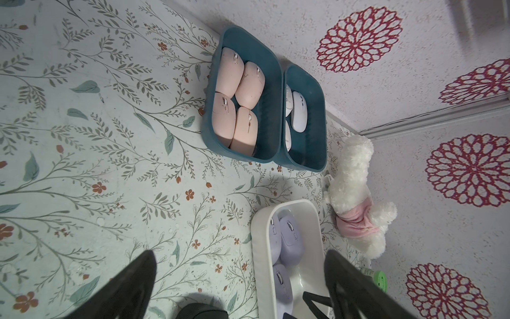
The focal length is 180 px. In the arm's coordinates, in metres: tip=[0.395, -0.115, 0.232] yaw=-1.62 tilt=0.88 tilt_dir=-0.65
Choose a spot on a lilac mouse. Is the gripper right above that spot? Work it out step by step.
Lilac mouse: at (293, 248)
Going straight down, the gripper lands at: (160, 221)
Gap right in the image ≈ 0.269 m
Gap up in the image ≈ -0.069 m
Image right, in the arm's axes = (cos(yaw), sin(yaw)) = (cos(-1.62), sin(-1.62)) = (-0.049, -0.999)
Image up, in the arm's axes = (-sin(yaw), cos(yaw)) = (0.999, -0.049)
Move = gap right · image right + gap up · image up = 0.269 · (-0.049, -0.999) + (-0.069) · (0.999, -0.049) = (-0.082, -0.265) m
Goal = tip + move = (0.395, -0.115) + (-0.082, -0.265) = (0.313, -0.380) m
Distance to move = √((-0.082)² + (-0.265)²) = 0.277 m
Lined up (within 0.02 m)? 0.277 ≥ 0.02, so no
